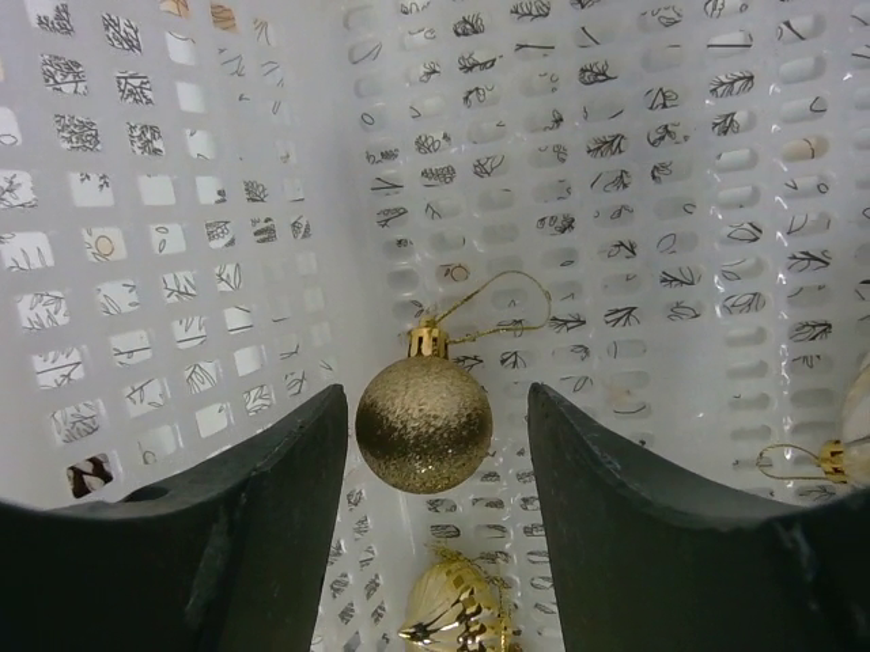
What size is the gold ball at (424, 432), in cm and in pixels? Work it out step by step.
Real size ~ 3.4 cm
Opposite edges: (424, 357), (424, 493)
Apparent size = 493 - 357 = 136 px
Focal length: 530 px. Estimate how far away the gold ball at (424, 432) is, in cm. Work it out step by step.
Distance = focal length * real size / apparent size = 530 * 3.4 / 136 = 13.2 cm
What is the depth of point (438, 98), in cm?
15.5
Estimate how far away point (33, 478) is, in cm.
8.6
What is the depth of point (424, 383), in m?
0.133
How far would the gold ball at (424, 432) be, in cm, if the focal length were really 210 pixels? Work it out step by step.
Distance = focal length * real size / apparent size = 210 * 3.4 / 136 = 5.2 cm
